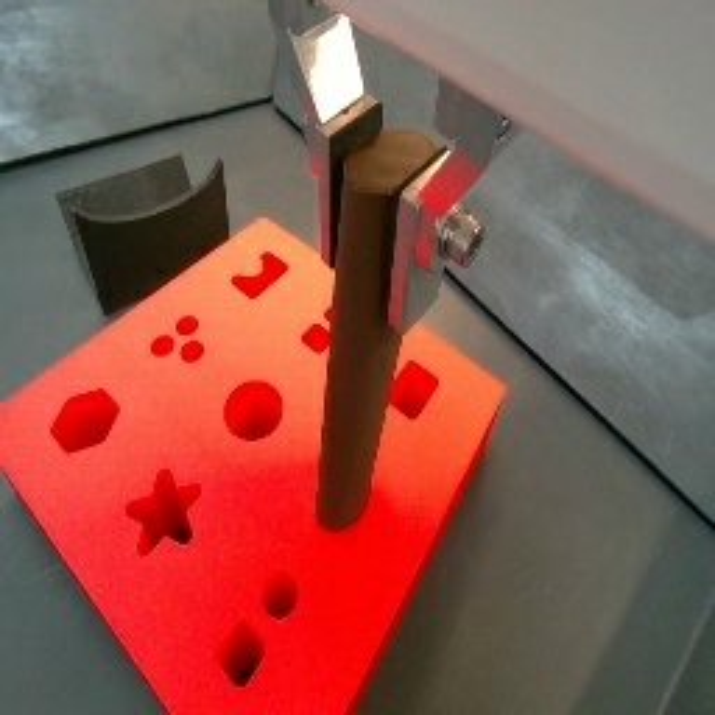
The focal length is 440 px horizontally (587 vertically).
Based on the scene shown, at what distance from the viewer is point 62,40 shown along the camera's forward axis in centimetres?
50.2

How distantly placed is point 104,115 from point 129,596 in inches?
18.89

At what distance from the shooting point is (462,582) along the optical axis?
0.27m

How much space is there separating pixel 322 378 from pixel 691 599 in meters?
0.26

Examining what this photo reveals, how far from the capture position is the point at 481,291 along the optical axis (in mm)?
411

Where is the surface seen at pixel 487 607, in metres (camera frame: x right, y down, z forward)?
(0.083, 0.111, 0.260)

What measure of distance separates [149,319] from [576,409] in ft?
1.08

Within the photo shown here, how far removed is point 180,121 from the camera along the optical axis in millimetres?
568

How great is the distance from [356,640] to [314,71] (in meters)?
0.17

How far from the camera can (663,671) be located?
0.25 meters

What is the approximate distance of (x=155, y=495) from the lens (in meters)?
0.23

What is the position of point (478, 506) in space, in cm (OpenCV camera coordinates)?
(8.8, 7.5, 29.7)

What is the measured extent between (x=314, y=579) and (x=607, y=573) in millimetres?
195

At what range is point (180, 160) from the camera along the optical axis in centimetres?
44.5

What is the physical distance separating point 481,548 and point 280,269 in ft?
0.70

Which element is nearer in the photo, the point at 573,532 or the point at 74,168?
the point at 573,532

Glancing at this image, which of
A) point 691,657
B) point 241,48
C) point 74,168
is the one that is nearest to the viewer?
point 691,657

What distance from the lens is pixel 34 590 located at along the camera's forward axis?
244 mm

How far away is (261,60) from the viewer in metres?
0.62

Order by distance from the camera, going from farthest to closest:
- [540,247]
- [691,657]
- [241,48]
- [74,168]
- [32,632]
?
[241,48], [74,168], [540,247], [691,657], [32,632]

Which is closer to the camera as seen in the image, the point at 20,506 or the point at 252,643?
the point at 252,643

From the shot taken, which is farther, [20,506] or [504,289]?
[504,289]

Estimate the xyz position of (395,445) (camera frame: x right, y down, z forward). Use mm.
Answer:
(27, 38, 258)
